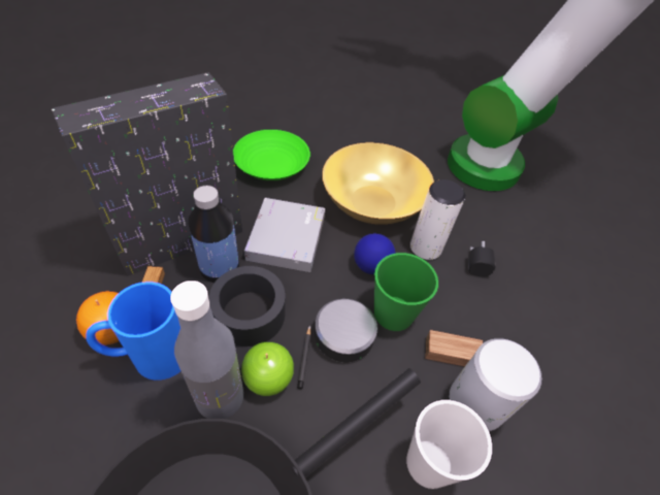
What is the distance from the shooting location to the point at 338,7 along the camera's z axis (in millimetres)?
1338

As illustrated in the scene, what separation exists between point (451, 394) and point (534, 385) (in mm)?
116

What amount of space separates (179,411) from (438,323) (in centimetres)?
37.4

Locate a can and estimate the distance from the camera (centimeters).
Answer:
(497, 382), 48.2 centimeters

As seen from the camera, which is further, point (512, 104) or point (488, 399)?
point (512, 104)

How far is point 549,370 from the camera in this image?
0.617 metres

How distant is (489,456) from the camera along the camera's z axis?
44.2 cm

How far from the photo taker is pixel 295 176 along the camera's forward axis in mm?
834

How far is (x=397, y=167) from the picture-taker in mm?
825

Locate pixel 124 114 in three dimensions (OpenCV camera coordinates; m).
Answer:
(-0.234, -0.150, 0.497)

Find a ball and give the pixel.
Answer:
(372, 252)

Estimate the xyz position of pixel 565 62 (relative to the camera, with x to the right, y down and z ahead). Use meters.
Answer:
(0.343, -0.269, 0.647)

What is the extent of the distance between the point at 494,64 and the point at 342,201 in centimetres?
69.9

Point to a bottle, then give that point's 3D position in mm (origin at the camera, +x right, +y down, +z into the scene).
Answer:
[212,234], at (-156, -17, 583)

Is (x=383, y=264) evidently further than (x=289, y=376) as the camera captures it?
Yes

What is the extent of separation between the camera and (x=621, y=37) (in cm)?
134.5

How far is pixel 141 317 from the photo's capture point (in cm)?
56.3

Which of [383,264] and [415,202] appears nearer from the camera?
[383,264]

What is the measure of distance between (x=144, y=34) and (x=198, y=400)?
103.2 centimetres

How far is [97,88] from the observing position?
97.2 cm
